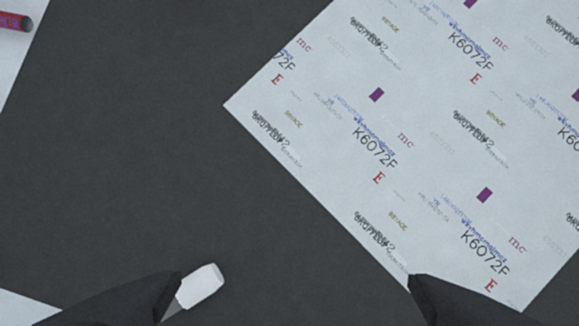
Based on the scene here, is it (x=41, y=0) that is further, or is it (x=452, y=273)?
(x=41, y=0)

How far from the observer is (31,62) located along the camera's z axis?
0.717 ft

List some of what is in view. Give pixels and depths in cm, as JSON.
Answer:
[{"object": "plug", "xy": [195, 289], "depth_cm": 18.6}]

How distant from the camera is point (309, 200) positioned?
20.3cm

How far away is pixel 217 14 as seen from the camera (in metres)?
0.22

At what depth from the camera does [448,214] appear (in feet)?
0.66

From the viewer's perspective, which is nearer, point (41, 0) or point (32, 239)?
point (32, 239)

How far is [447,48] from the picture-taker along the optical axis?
214 millimetres

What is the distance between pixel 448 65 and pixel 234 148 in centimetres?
14.4

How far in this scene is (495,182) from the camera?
0.663ft

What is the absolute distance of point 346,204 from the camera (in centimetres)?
20.2

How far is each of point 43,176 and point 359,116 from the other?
0.20m

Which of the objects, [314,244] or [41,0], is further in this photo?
[41,0]

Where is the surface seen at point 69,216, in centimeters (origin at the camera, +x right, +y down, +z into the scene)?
(-13.4, 3.3, 20.5)

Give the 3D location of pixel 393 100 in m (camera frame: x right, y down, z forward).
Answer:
(0.065, -0.039, 0.210)

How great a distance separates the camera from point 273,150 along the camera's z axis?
0.21m

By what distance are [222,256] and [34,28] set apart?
0.20 metres

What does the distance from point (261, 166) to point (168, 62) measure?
9.0 cm
